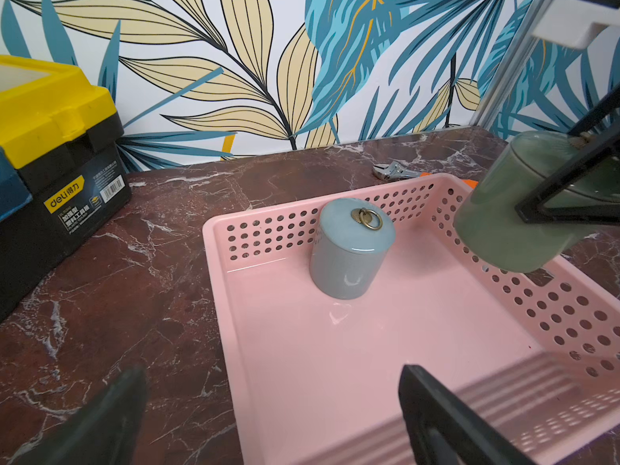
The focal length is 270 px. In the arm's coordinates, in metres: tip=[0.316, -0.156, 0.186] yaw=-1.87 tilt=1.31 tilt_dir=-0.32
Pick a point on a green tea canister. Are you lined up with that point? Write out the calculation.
Green tea canister: at (502, 236)
Where the gripper would land if it went straight down: (261, 443)
Gap right in the image ≈ 0.195 m
Gap up in the image ≈ 0.123 m
Image right, in the arm's axes = (cos(yaw), sin(yaw)) = (cos(-1.87), sin(-1.87)) = (-0.295, -0.956)
Image up, in the arm's axes = (-sin(yaw), cos(yaw)) = (0.956, -0.295)
Move = gap right × image right + gap up × image up = 0.195 × (-0.295, -0.956) + 0.123 × (0.956, -0.295) = (0.060, -0.223) m
Goal = tip + move = (0.316, -0.156) + (0.060, -0.223) = (0.376, -0.379) m
Length of the move = √(0.060² + (-0.223)²) = 0.231 m
Lined up (within 0.02 m)? 0.231 ≥ 0.02, so no
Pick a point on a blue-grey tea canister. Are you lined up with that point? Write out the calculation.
Blue-grey tea canister: at (351, 253)
Where the gripper would land if it went straight down: (261, 443)
Gap right in the image ≈ 0.084 m
Gap up in the image ≈ 0.141 m
Image right, in the arm's axes = (cos(yaw), sin(yaw)) = (cos(-1.87), sin(-1.87)) = (-0.295, -0.956)
Image up, in the arm's axes = (-sin(yaw), cos(yaw)) = (0.956, -0.295)
Move = gap right × image right + gap up × image up = 0.084 × (-0.295, -0.956) + 0.141 × (0.956, -0.295) = (0.110, -0.122) m
Goal = tip + move = (0.316, -0.156) + (0.110, -0.122) = (0.426, -0.278) m
Length of the move = √(0.110² + (-0.122)²) = 0.164 m
Lined up (within 0.02 m)? 0.164 ≥ 0.02, so no
